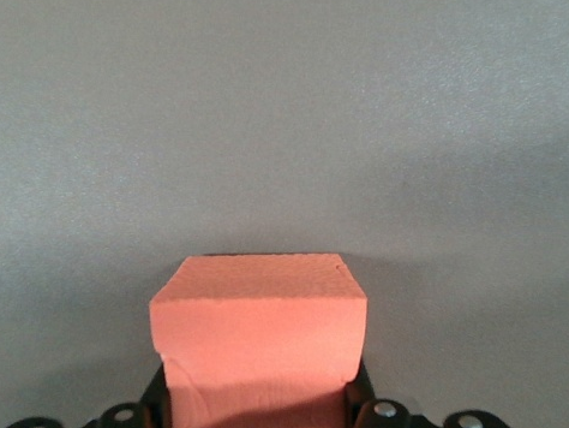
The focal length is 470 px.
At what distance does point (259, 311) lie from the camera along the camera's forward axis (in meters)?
0.126

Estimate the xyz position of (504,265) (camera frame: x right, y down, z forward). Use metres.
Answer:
(0.085, 0.020, 0.176)

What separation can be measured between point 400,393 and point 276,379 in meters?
0.073

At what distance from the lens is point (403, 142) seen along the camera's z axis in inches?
6.92

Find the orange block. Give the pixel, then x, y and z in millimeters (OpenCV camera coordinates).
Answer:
(258,328), at (-7, 31, 127)

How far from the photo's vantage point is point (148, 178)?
0.181 metres

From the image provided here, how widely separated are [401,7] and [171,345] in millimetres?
144

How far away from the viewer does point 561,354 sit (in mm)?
176

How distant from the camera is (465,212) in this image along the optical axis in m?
0.176

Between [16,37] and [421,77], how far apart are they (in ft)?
0.523

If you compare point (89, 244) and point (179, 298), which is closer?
point (179, 298)

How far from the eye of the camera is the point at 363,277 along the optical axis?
179mm

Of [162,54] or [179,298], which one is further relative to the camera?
[162,54]

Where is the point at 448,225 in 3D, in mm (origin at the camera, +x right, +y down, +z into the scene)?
(63, 4, 177)

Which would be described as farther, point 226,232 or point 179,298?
point 226,232

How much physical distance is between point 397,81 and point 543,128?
2.29 inches

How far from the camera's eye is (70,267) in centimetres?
18.5

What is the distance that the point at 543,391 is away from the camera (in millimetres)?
176
